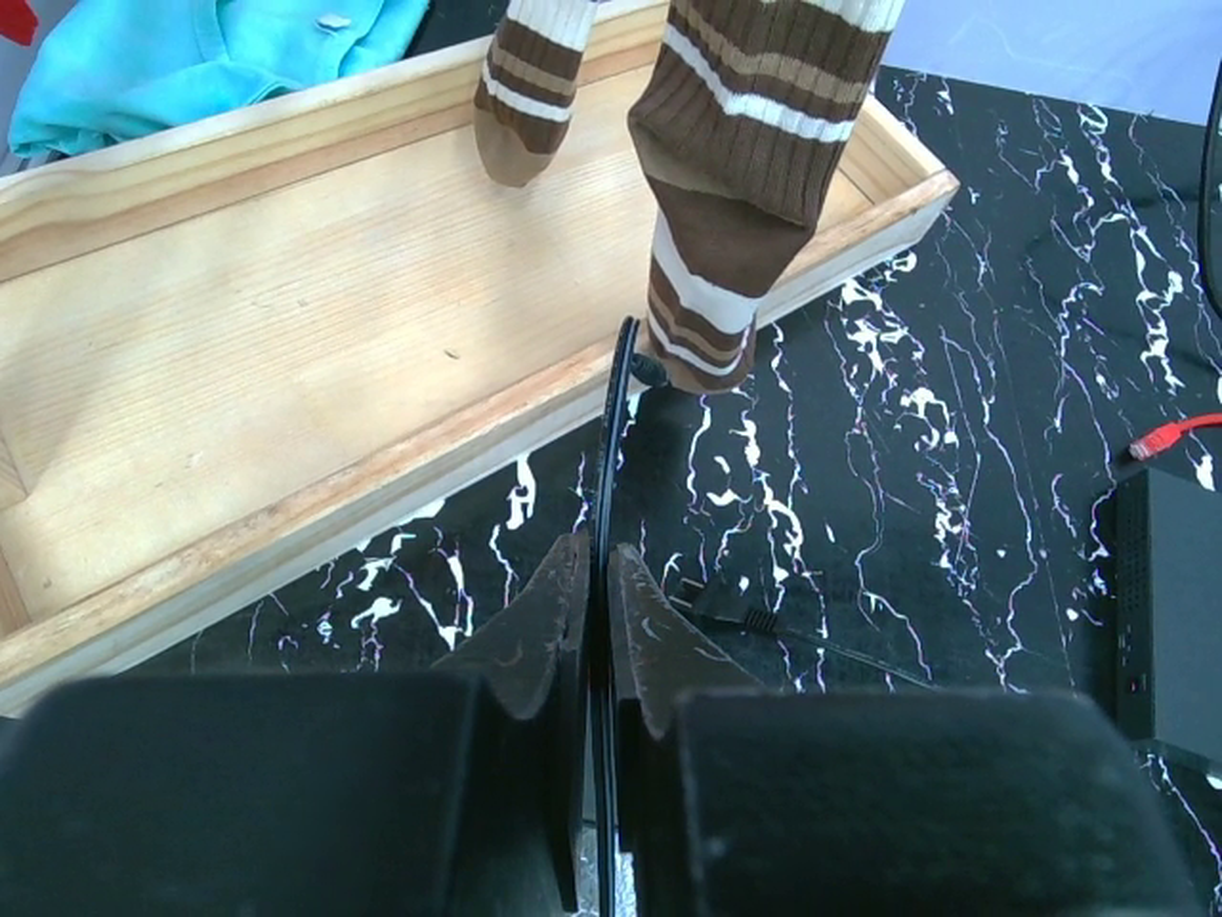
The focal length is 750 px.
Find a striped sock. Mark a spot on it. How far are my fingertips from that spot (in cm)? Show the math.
Where the fingertips would meet: at (604, 562), depth ≈ 14.9 cm
Striped sock: at (527, 81), depth ≈ 38.1 cm
Forward = object depth − fingertip depth = 38.1 − 14.9 = 23.2 cm
Right of the fingertips ≈ -4.2 cm
Down from the fingertips ≈ -21.7 cm
Total distance = √(forward² + right² + down²) = √(23.2² + (-4.2)² + (-21.7)²) = 32.0 cm
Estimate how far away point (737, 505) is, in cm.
40.3
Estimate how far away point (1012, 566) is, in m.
0.415
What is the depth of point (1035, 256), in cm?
52.5
